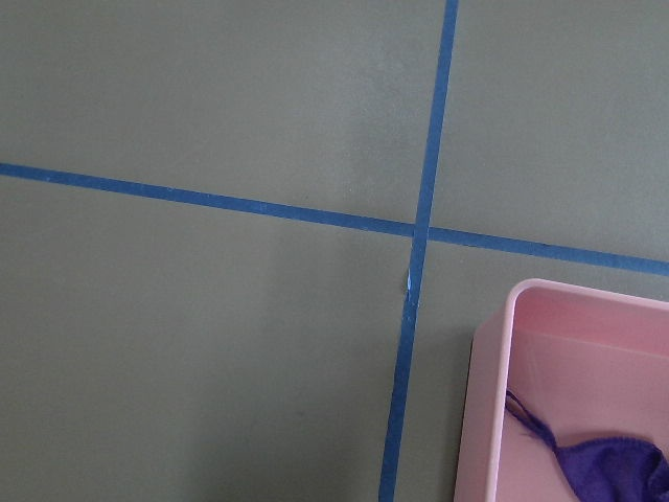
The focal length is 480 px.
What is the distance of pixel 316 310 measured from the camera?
1.118 feet

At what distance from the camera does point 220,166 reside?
37.1 cm

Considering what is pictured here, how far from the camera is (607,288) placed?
1.108 ft

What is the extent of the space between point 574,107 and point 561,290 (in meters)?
0.203

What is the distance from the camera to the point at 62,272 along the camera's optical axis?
13.93 inches

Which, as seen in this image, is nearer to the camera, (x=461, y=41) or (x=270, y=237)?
(x=270, y=237)

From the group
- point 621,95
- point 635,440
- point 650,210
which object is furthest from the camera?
point 621,95

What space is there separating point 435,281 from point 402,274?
2.3cm

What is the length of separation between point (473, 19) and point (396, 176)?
0.153 meters

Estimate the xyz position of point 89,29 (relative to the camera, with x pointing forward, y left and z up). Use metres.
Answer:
(0.407, 0.208, 0.185)

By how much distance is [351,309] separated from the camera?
34.0 cm

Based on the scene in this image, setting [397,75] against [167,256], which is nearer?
[167,256]

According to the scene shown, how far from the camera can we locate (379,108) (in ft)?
1.241

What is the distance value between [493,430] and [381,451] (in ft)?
0.369

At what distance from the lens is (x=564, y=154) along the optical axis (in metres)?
0.364

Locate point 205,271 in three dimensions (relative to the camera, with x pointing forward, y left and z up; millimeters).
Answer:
(350, 95, -16)

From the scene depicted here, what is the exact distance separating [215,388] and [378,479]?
123mm

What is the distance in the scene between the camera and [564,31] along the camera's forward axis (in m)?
0.390

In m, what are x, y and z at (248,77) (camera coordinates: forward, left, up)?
(0.389, 0.070, 0.138)

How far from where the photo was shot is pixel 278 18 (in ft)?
1.321

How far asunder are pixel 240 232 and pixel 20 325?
169 mm

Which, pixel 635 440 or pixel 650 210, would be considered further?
pixel 650 210

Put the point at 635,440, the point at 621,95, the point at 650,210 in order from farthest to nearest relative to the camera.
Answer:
the point at 621,95 → the point at 650,210 → the point at 635,440
